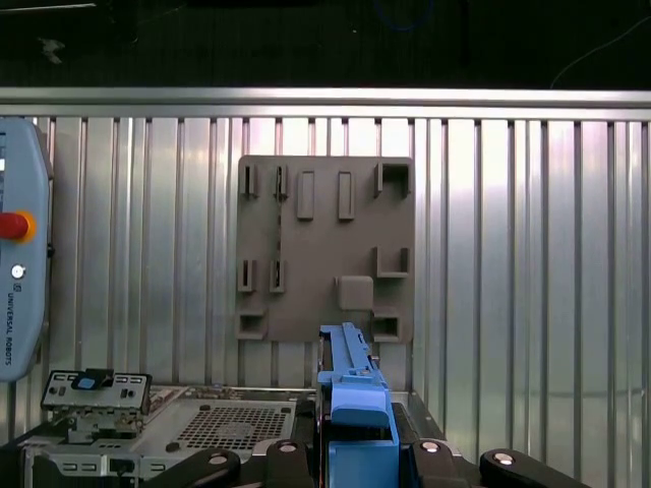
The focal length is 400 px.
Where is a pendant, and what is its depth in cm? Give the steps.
Location: (15, 263)
Edges: (25, 120), (25, 375)
Size in pixels = 375 - 120 = 255 px
Real size ≈ 28.5 cm
Depth = focal length · real size / size in pixels = 400 · 28.5 / 255 = 44.7 cm
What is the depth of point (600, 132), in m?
0.477
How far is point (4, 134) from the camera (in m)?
0.447
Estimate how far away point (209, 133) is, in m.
0.481
